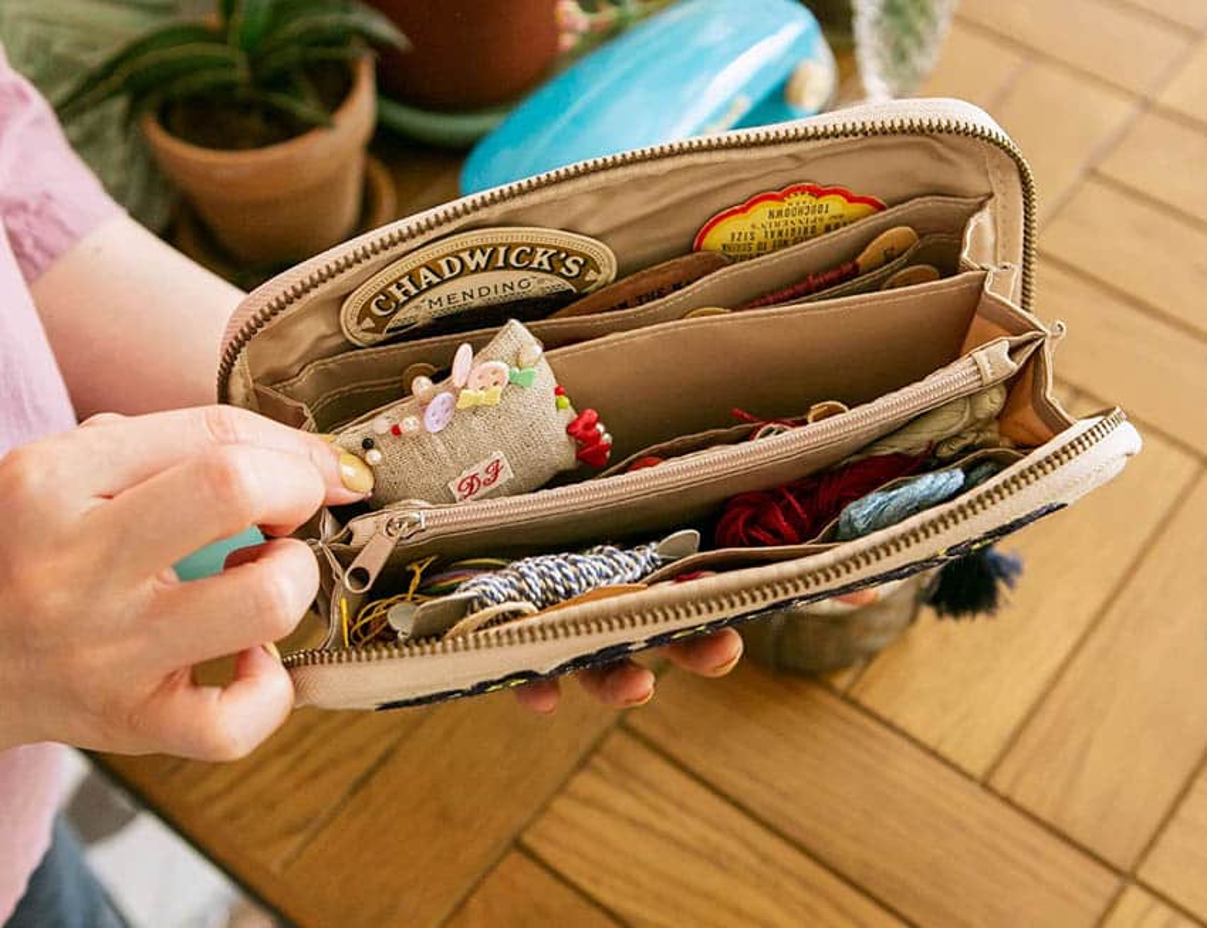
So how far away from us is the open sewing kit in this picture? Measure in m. 0.483m
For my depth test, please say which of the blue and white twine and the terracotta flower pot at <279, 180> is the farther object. The terracotta flower pot
